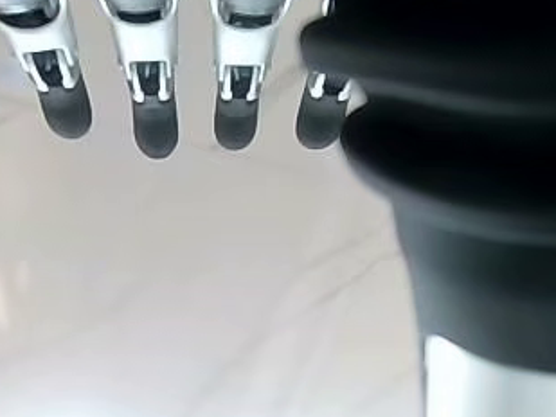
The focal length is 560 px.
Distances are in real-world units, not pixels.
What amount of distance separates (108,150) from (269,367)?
660 mm

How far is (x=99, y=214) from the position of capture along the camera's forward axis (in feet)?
3.354

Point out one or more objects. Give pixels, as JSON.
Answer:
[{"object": "white veined wall", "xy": [96, 324]}]

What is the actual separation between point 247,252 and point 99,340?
1.184 ft

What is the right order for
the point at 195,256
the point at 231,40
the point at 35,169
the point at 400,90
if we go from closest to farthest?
the point at 400,90 → the point at 231,40 → the point at 35,169 → the point at 195,256

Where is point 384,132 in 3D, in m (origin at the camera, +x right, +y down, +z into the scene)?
(0.012, -0.009, 0.067)

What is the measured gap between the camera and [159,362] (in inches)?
46.59

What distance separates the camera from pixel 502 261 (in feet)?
0.211

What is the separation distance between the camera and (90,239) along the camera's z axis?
1029 millimetres

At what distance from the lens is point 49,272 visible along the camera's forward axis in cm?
101.1

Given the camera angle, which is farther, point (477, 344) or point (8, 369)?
point (8, 369)

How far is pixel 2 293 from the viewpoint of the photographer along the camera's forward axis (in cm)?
98.3

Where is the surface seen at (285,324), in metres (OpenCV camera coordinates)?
(0.015, 0.277, 1.306)

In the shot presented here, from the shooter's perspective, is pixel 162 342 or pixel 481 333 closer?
pixel 481 333

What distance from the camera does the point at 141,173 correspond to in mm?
1035

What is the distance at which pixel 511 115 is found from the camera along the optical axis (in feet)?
0.180

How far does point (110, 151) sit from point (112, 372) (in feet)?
1.568

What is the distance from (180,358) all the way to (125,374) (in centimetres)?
12.7
